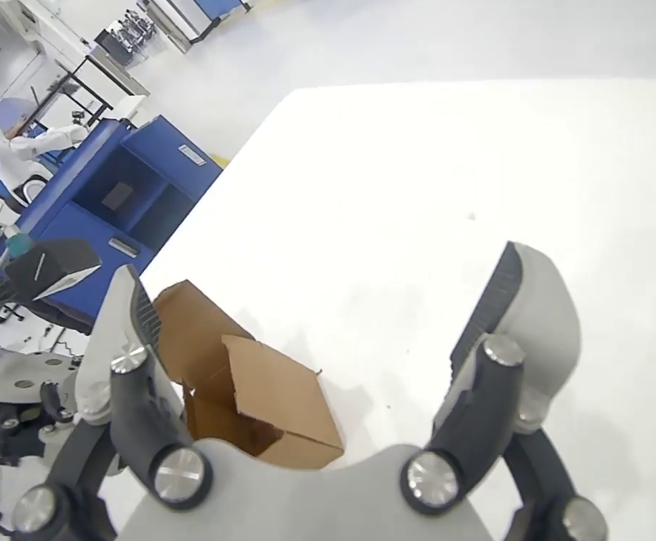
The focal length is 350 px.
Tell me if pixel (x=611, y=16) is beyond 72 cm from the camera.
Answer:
yep
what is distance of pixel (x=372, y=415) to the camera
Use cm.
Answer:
29.0 cm
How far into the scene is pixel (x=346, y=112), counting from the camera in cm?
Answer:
52.8 cm
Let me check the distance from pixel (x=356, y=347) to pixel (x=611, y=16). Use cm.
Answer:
175.5 cm
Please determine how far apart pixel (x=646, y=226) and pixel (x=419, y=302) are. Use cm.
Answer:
16.9 cm
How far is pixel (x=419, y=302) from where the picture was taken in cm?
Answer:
31.6 cm
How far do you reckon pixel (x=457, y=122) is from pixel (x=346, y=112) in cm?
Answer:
19.5 cm
